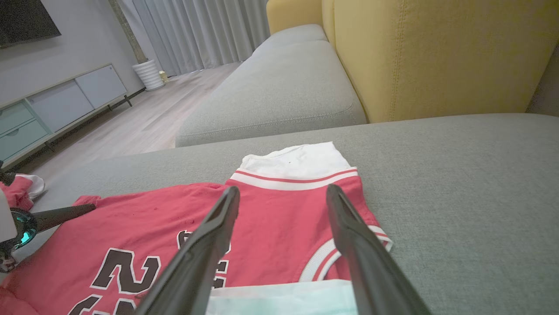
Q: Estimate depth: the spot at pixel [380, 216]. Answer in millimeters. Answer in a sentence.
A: The distance between the lens and the spot at pixel [380, 216] is 212 millimeters.
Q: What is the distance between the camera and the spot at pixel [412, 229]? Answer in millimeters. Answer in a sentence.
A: The range from the camera to the spot at pixel [412, 229] is 196 millimeters.
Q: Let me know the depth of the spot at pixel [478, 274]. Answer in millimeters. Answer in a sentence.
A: The picture puts the spot at pixel [478, 274] at a depth of 157 millimeters.
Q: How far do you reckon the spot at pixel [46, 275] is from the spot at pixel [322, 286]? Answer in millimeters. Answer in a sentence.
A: The real-world distance between the spot at pixel [46, 275] and the spot at pixel [322, 286] is approximately 312 millimeters.
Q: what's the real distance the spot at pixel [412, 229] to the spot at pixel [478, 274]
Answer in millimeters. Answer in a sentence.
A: The 3D distance between the spot at pixel [412, 229] and the spot at pixel [478, 274] comes to 55 millimeters.
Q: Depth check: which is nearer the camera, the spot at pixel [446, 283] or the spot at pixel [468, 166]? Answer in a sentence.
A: Looking at the spot at pixel [446, 283] and the spot at pixel [468, 166], what sits nearer the lens is the spot at pixel [446, 283].
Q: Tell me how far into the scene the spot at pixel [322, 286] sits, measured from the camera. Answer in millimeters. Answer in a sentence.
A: From the lens, the spot at pixel [322, 286] is about 160 millimeters away.
